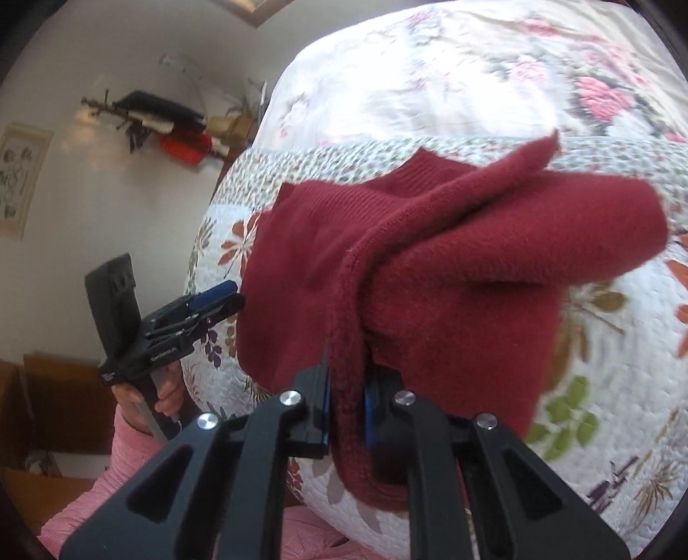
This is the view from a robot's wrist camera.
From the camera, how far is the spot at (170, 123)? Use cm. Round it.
144

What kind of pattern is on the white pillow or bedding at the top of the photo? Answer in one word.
Floral

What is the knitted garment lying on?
A quilted bedspread

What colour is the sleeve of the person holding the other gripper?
The sleeve is pink.

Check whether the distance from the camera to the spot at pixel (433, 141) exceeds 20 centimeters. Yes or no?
yes

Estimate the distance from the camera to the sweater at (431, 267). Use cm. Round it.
12

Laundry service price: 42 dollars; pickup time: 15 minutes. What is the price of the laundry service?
The laundry service costs 42 dollars.

